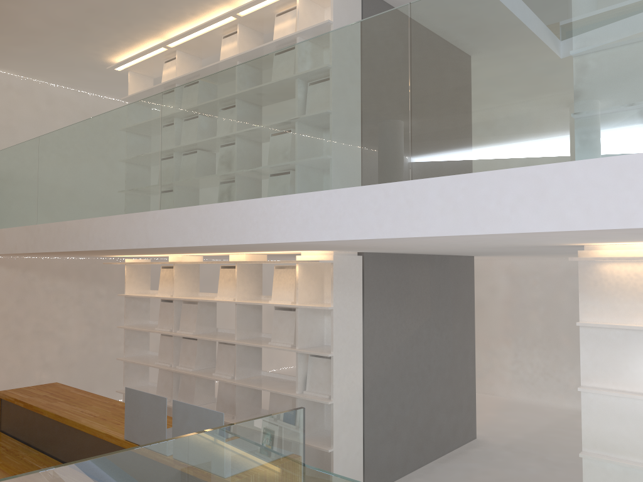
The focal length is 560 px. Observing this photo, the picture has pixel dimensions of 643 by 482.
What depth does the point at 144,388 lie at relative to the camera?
19.1ft

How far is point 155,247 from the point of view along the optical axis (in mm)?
3295

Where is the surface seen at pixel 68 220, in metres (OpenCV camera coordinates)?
(-1.95, -0.16, 4.29)

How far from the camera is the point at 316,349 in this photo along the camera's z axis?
411 centimetres

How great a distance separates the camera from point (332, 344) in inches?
155

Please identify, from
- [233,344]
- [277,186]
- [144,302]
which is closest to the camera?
[277,186]

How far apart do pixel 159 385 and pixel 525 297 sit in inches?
182

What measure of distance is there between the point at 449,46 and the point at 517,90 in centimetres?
35

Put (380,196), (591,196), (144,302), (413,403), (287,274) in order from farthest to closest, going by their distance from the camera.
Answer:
(144,302)
(413,403)
(287,274)
(380,196)
(591,196)

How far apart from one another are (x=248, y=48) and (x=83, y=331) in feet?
13.4

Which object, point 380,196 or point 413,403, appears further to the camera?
point 413,403

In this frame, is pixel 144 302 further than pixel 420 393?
Yes

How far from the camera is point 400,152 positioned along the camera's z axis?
2324 millimetres

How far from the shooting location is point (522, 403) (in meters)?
7.01

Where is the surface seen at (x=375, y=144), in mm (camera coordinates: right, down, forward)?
(233, -418, 2412)

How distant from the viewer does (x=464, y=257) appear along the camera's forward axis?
5.50 m

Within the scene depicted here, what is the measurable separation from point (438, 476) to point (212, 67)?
398cm

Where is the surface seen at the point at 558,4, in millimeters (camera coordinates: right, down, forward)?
(819, -819, 1924)

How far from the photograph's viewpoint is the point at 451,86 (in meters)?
2.18

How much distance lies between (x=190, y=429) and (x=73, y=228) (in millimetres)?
1785

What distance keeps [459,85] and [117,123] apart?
2.60 m

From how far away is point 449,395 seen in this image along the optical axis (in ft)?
17.0

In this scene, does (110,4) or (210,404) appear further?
(210,404)
